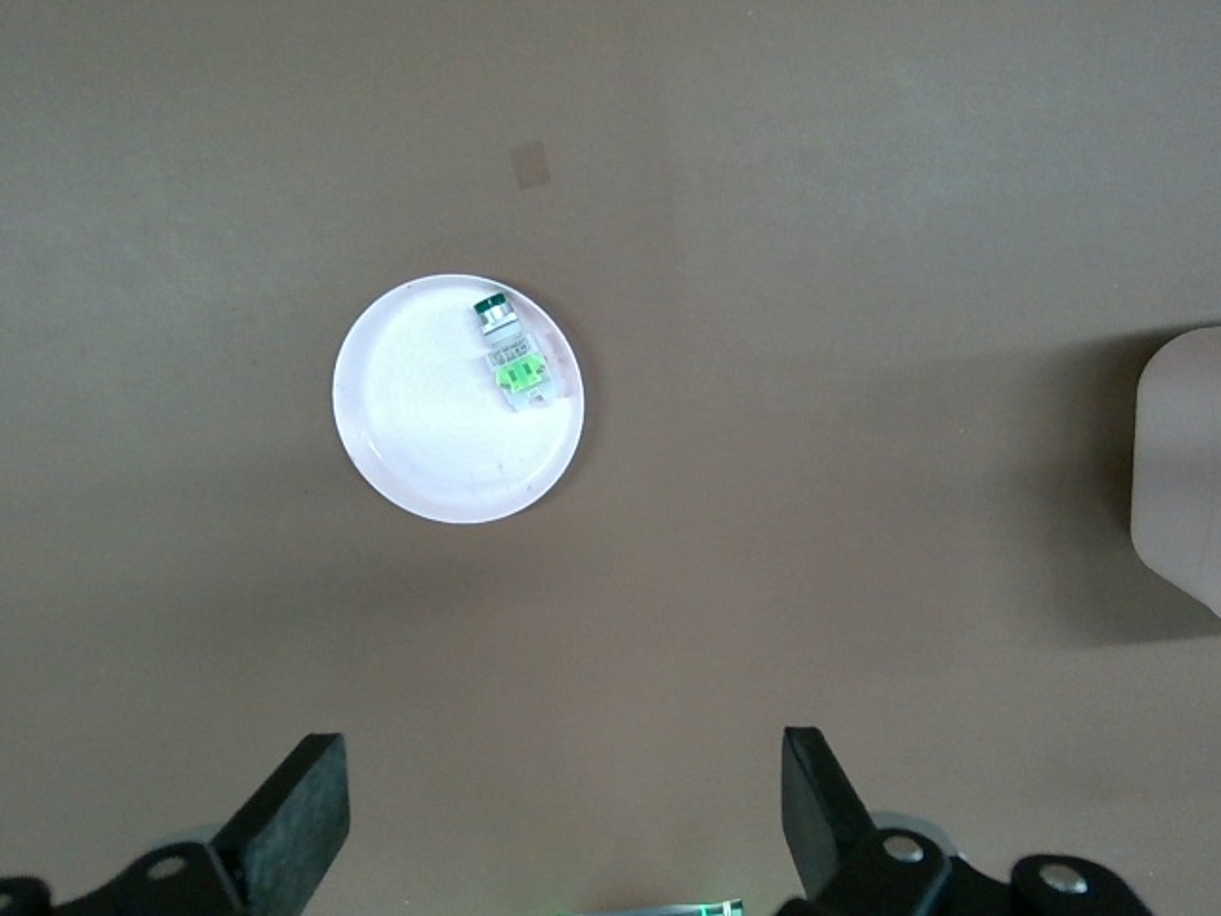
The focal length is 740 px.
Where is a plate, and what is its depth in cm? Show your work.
Position in the image: (430, 430)
Edges: (332, 398), (582, 398)
Size in the image = 582 - 332 = 250 px
True size ~ 18.5 cm
Depth = focal length * true size / size in the image = 740 * 18.5 / 250 = 54.8 cm
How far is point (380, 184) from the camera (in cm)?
52.5
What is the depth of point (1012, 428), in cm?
56.8
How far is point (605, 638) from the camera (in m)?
0.606
